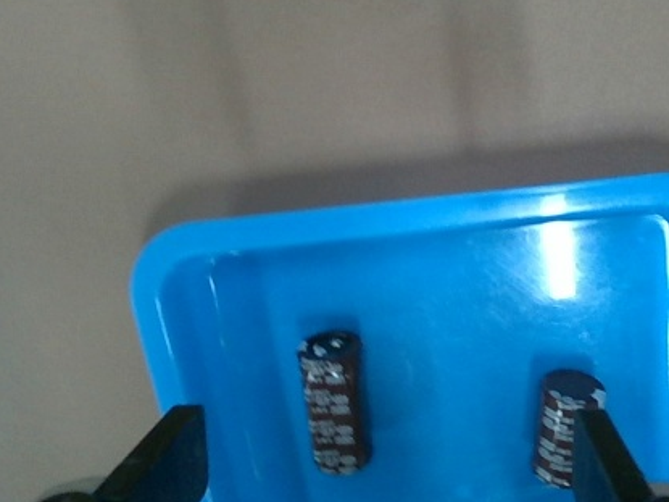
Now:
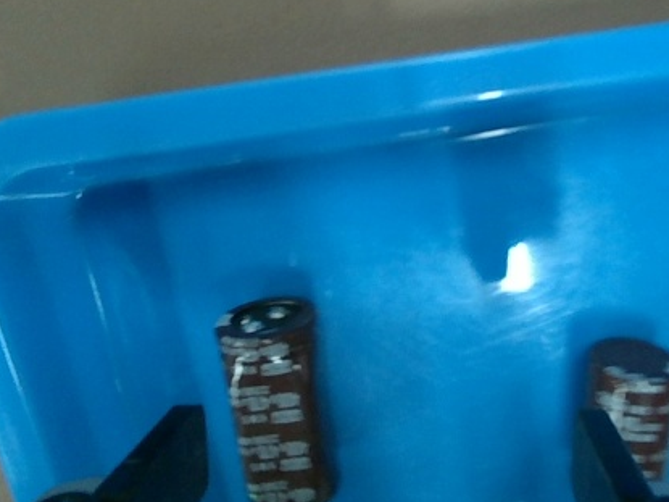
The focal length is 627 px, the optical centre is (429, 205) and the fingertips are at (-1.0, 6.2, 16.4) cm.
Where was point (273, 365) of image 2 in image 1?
[332, 377]
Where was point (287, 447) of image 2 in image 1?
[340, 429]
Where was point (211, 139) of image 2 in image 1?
[302, 243]
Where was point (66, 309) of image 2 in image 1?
[204, 333]
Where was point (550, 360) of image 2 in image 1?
[518, 382]
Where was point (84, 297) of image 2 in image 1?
[214, 326]
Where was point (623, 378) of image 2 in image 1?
[560, 399]
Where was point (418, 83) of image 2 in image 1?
[434, 211]
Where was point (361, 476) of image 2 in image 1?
[388, 451]
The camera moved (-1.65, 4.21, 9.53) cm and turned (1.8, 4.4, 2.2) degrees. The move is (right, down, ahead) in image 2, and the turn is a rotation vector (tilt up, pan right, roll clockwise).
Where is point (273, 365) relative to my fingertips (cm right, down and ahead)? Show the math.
In image 1: (332, 377)
Lens distortion: small
With the camera's turn undone = (332, 377) rotated by (-1.8, -4.4, -2.2) degrees = (288, 406)
Disparity in y = 406 - 365 = 41 px
Pixels from centre = 406 - 205 = 201 px
Depth = (focal length × move down - pixels from centre × move ahead) / disparity = (627 × 4.21 - 201 × 9.53) / 41 = (2639.67 - 1915.53) / 41 = 724.14 / 41 = 17.7 cm
Right of the camera = (x - centre x) × depth / focal length = (273 - 429) × 17.7 / 627 = -4.4 cm
Down from the camera = (y - centre y) × depth / focal length = (365 - 205) × 17.7 / 627 = 4.5 cm
From the fingertips = (right, down, depth) - fingertips = (-4.4, 4.5, 17.7) - (-1.0, 6.2, 16.4) = (-3.4, -1.7, 1.3) cm
Between the fingers? maybe
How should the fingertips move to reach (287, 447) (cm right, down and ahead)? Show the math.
In image 1: (340, 429)
Lens distortion: small, but the parallax is too slight for a reliable depth
Estimated depth ≈ 18.2 cm
Right of the camera = (x - centre x) × depth / focal length = (287 - 429) × 18.2 / 627 = -4.1 cm
Down from the camera = (y - centre y) × depth / focal length = (447 - 205) × 18.2 / 627 = 7.0 cm
From the fingertips = (right, down, depth) - fingertips = (-4.1, 7.0, 18.2) - (-1.0, 6.2, 16.4) = (-3.1, 0.8, 1.8) cm
Between the fingers? no
